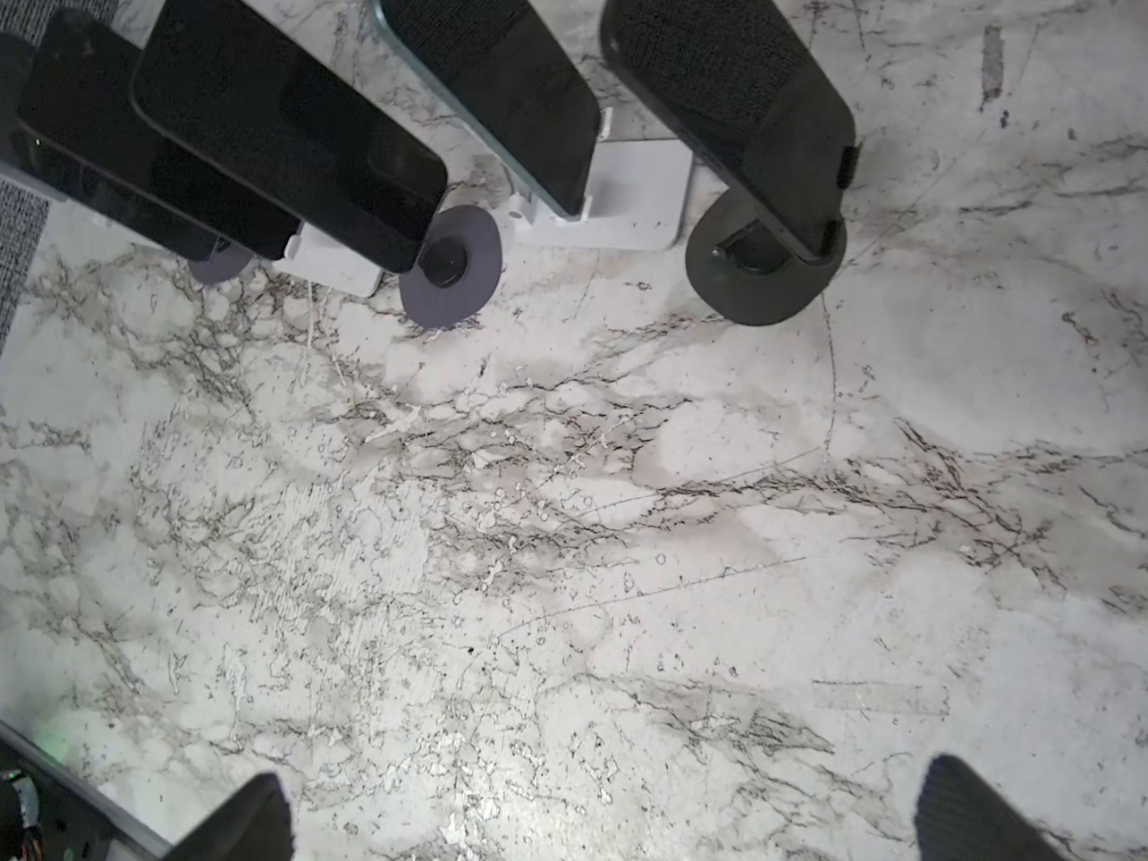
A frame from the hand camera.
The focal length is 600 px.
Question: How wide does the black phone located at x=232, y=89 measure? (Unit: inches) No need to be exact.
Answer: 3

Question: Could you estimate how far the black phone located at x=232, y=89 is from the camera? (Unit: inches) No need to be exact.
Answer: 12

